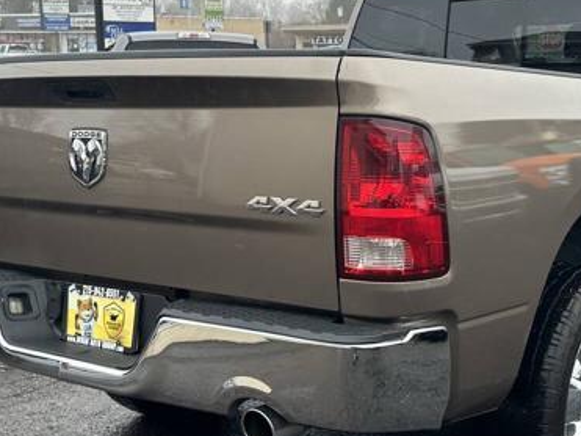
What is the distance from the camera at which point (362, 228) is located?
2070mm

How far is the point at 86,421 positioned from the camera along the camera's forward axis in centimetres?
393

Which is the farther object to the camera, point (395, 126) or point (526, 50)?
point (526, 50)

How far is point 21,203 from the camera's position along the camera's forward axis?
280 cm

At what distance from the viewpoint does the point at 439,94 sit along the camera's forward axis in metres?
2.14

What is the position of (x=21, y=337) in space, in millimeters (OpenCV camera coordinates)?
(-826, 368, 2780)

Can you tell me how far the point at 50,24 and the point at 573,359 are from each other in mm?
73736

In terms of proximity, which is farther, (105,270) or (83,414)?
(83,414)

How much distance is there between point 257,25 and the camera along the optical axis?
61192mm

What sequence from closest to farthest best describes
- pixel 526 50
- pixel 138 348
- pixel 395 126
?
pixel 395 126
pixel 138 348
pixel 526 50

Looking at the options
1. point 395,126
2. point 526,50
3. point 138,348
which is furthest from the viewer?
point 526,50

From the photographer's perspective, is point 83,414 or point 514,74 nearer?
point 514,74

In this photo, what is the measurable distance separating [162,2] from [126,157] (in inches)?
3200

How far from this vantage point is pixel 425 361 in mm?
2099

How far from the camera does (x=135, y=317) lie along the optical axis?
99.9 inches

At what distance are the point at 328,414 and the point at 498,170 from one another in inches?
29.9

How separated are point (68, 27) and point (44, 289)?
7363 cm

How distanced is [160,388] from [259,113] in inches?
30.5

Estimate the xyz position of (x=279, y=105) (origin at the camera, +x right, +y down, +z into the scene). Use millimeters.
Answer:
(-27, -281, 2169)

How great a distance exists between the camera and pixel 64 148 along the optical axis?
104 inches

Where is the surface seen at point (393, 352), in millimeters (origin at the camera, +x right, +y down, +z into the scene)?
(246, 318, 2053)

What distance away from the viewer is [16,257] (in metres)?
2.88

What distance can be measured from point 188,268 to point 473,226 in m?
0.78
